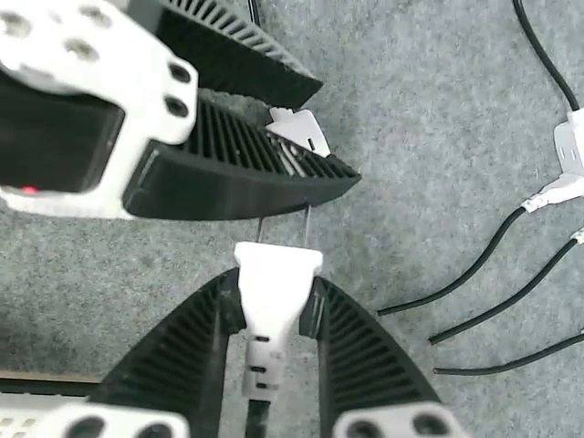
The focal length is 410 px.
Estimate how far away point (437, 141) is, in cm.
26.7
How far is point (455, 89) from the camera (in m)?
0.27
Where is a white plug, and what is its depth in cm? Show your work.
Location: (273, 310)
Endpoints: (261, 399), (279, 245)
Apparent span = √((279 − 261)² + (399 − 245)²) = 155 px
True span ≈ 4.6 cm
Depth = focal length × true span ÷ apparent span = 410 × 4.6 ÷ 155 = 12.2 cm
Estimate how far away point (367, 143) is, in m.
0.25
